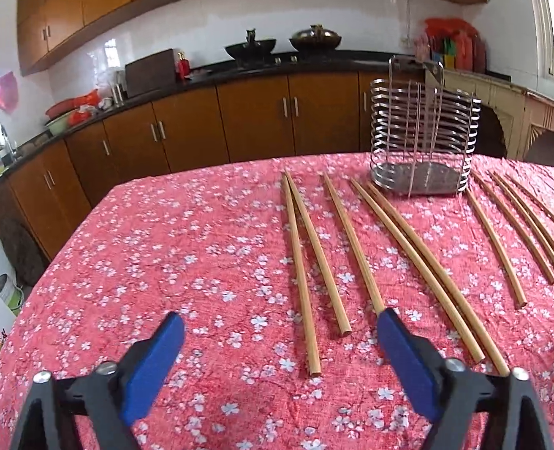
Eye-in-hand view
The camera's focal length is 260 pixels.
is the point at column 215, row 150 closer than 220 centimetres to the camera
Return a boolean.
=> True
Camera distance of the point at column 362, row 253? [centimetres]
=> Roughly 20.8 centimetres
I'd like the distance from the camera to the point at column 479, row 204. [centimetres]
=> Roughly 25.9 centimetres
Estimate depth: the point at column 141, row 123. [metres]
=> Roughly 1.266 metres
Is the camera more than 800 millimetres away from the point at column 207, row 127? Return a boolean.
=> True
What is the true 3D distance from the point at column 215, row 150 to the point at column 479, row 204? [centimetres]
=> Roughly 135.1 centimetres
